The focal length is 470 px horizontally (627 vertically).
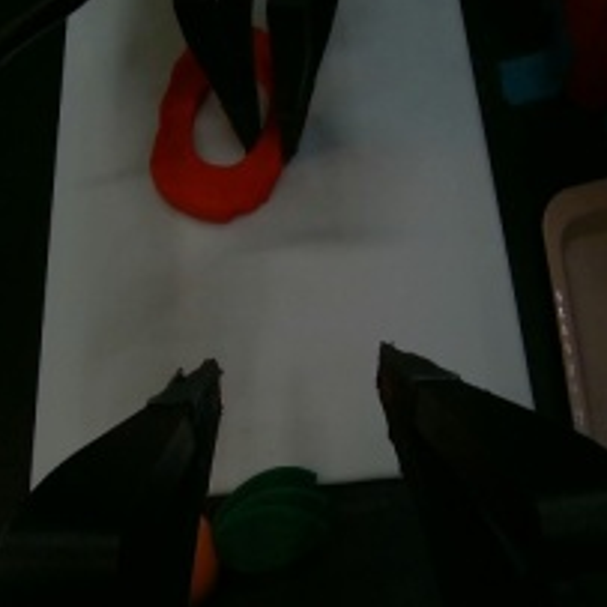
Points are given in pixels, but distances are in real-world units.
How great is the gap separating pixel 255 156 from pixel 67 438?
16.0 cm

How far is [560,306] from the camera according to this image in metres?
0.235

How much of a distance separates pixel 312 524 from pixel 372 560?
0.034 metres

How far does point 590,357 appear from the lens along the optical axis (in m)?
0.235

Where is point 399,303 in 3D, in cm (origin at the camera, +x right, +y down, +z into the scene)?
(5.0, 0.0, 25.1)

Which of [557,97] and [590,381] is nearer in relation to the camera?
[590,381]

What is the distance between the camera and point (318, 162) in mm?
277

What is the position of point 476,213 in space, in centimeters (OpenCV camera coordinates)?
(9.3, -3.6, 25.9)

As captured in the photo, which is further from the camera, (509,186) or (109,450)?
(509,186)

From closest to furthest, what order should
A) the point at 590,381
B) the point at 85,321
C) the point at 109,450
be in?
the point at 109,450 → the point at 590,381 → the point at 85,321

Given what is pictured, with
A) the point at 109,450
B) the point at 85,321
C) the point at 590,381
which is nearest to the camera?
the point at 109,450

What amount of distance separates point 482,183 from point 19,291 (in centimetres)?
27.7

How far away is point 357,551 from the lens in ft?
0.734

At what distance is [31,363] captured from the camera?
266 millimetres

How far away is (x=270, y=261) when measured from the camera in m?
0.264

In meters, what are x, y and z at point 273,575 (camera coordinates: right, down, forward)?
(-0.015, 0.099, 0.224)

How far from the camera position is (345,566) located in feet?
0.729

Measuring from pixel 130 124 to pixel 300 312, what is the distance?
15.0cm

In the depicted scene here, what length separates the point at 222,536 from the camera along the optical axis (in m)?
0.209

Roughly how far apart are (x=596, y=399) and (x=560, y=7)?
0.176m

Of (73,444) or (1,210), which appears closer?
(73,444)

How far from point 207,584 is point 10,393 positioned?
0.150 metres

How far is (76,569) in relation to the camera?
0.220 feet
